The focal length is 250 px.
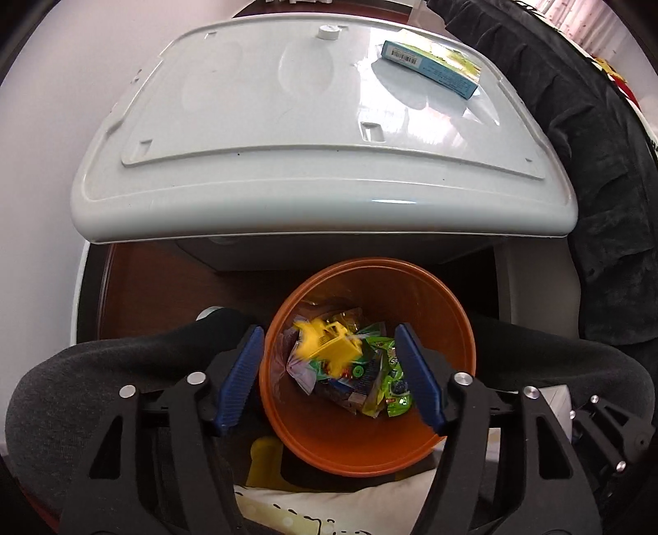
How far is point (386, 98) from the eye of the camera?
0.227 m

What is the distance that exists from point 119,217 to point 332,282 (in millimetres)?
224

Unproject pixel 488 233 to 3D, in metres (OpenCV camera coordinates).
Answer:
(0.151, -0.032, 0.209)

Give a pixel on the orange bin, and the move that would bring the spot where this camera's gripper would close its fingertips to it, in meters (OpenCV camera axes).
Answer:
[448,304], offset (0.133, 0.007, 0.134)

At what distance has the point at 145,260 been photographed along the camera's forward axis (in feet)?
1.669

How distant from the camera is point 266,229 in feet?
0.590

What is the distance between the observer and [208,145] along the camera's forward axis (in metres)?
0.184

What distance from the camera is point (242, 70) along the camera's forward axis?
223 millimetres

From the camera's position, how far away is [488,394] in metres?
0.063

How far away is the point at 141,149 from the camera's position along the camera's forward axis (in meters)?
0.177

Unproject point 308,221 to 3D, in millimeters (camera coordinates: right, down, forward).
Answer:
(-16, -33, 178)

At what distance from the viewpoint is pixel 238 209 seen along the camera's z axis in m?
0.168

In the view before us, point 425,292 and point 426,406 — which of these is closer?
point 426,406

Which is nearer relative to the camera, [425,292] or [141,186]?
[141,186]

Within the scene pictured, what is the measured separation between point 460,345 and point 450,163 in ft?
0.659

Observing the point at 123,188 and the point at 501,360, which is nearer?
the point at 123,188

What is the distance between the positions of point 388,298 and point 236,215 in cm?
25.3

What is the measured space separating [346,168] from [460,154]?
127 mm
